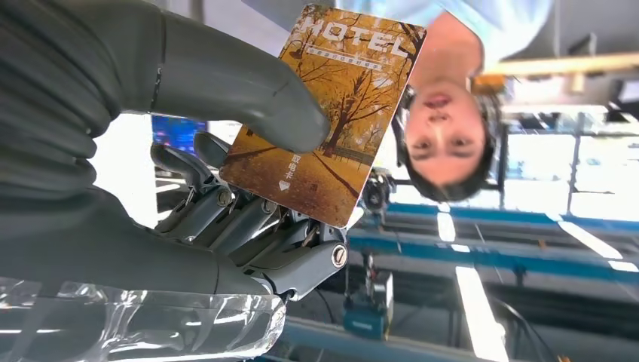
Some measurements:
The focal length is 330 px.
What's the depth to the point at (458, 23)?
59.5 centimetres

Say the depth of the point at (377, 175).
198.6 centimetres

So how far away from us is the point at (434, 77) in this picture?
63.3 centimetres

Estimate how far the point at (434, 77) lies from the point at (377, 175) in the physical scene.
136.8 centimetres

